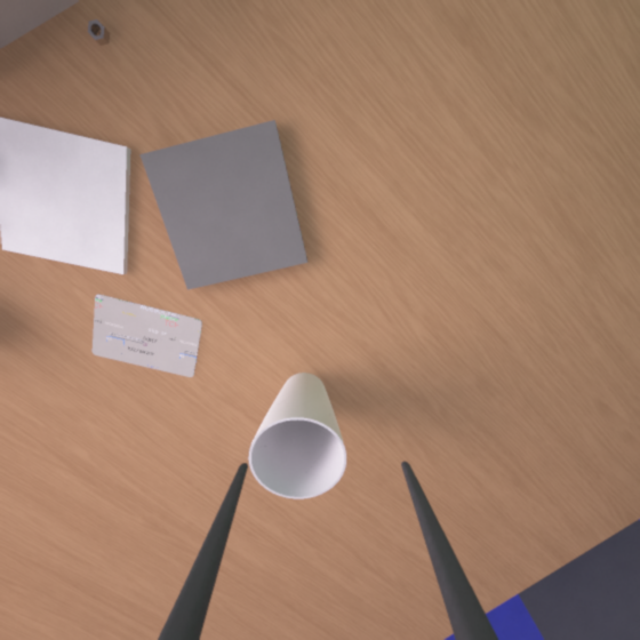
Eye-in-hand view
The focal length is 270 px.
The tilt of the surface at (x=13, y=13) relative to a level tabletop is 90°.
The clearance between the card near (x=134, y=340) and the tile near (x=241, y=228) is 0.024 meters.
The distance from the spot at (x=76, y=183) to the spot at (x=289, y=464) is 0.251 meters.
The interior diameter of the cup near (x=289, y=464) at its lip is 0.056 meters.
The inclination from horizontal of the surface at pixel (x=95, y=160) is 0°.
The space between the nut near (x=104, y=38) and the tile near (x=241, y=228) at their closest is 0.067 meters.
